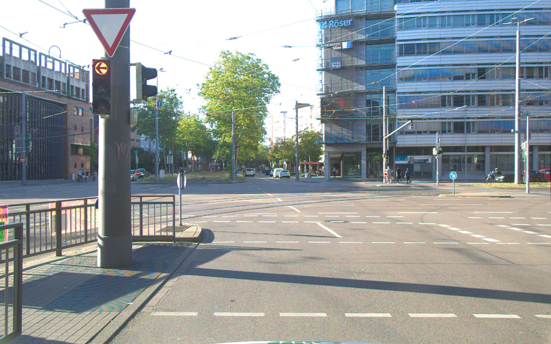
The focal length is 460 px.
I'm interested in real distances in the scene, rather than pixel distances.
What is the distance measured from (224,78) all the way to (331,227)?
5664 cm

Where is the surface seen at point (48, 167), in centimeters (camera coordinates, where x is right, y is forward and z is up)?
(-3617, 7238, 24)

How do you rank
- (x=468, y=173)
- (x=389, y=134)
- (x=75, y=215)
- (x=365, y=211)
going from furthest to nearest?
1. (x=468, y=173)
2. (x=389, y=134)
3. (x=365, y=211)
4. (x=75, y=215)

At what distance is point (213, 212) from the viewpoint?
57.3 ft

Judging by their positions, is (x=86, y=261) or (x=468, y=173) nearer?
(x=86, y=261)

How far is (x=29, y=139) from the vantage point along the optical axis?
198 feet

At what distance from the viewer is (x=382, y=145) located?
62549 mm

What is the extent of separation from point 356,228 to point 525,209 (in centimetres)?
935

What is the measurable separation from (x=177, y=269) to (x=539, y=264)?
6.10 meters

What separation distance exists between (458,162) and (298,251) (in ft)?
186

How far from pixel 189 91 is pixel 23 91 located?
4662 cm

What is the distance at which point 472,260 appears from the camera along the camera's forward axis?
820 centimetres

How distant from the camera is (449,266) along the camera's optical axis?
758 cm

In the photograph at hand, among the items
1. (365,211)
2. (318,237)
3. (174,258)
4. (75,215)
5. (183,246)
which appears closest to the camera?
(174,258)

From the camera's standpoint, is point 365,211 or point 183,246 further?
point 365,211

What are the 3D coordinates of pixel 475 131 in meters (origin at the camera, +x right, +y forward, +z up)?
(24.99, 59.34, 4.61)

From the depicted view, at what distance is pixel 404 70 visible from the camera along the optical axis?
6050 centimetres

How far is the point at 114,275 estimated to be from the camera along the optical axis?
6765 mm

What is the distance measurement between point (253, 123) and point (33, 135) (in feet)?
110

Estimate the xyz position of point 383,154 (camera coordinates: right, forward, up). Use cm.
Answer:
(1311, 5878, 177)

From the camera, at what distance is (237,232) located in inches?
456

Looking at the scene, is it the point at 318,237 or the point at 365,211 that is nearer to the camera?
the point at 318,237

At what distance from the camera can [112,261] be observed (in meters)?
7.26
